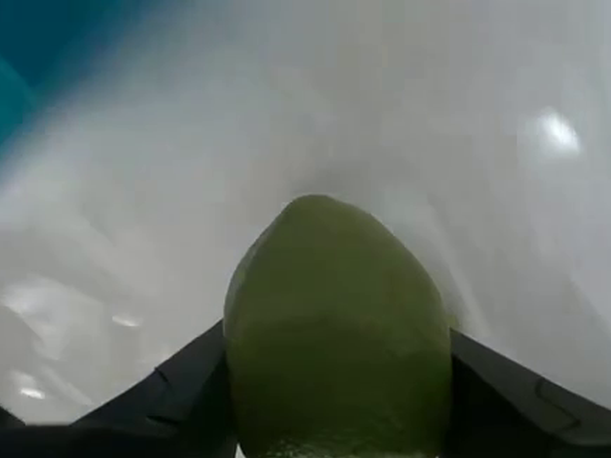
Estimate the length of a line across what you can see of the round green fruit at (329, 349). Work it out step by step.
Actual size ≈ 4.0 cm
Edge pixels: (228, 363), (449, 333)
Apparent size = sqrt((449 - 228)^2 + (363 - 333)^2) = 223 px
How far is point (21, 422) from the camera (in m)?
0.376
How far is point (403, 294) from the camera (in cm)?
8.0
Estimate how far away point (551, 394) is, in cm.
7.0
